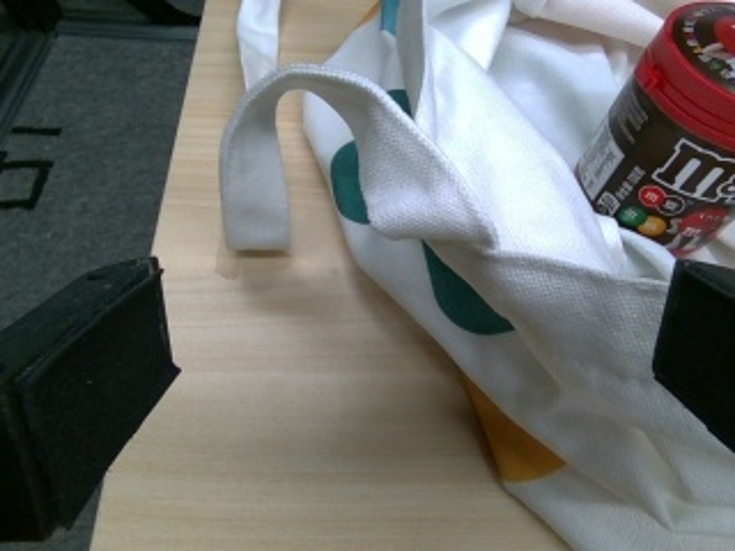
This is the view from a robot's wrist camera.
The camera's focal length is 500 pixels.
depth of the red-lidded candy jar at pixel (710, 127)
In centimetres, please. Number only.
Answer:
15.7
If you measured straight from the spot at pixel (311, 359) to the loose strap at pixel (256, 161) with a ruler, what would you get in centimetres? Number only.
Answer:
7.6
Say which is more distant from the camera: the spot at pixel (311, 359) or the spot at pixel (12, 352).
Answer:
spot at pixel (311, 359)
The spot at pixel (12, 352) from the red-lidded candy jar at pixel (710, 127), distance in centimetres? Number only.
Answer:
19.0
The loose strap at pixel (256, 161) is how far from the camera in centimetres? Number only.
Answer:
17.3
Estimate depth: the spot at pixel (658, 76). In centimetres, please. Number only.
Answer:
16.6
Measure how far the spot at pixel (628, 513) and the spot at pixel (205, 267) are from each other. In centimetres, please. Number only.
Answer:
17.7
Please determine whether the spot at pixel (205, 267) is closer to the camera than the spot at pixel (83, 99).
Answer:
yes
